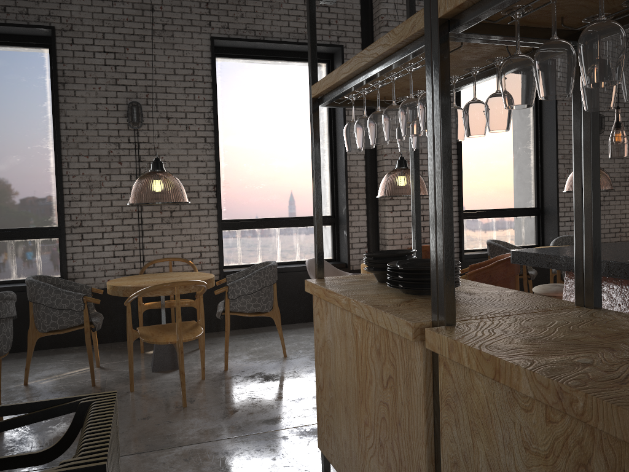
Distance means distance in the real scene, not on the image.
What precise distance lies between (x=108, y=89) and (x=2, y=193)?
1.59 meters

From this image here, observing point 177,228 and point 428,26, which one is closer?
point 428,26

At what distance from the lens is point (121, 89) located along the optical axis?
19.3 feet

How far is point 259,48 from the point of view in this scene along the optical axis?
6549 millimetres

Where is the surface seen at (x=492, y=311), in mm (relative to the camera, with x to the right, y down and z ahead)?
(609, 297, 1858)

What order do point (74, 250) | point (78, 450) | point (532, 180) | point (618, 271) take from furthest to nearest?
1. point (532, 180)
2. point (74, 250)
3. point (618, 271)
4. point (78, 450)

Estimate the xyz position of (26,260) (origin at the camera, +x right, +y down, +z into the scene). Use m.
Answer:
(-3.13, 0.39, 5.92)

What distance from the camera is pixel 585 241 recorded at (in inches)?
73.6

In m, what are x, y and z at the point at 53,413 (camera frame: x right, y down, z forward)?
(-0.97, 0.70, 2.03)

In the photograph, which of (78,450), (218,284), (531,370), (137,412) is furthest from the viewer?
(218,284)

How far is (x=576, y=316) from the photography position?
174 cm

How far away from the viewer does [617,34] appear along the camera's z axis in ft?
3.93

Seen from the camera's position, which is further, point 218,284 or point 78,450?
point 218,284

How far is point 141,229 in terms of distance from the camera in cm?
600

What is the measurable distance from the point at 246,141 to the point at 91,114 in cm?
176

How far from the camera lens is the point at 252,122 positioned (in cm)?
666

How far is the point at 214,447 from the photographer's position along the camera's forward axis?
3240 mm

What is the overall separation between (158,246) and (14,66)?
244cm

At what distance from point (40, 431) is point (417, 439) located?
2.84 metres

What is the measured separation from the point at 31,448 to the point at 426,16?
10.8ft

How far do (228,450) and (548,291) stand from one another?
235 centimetres

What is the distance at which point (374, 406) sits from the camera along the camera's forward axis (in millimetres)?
2125
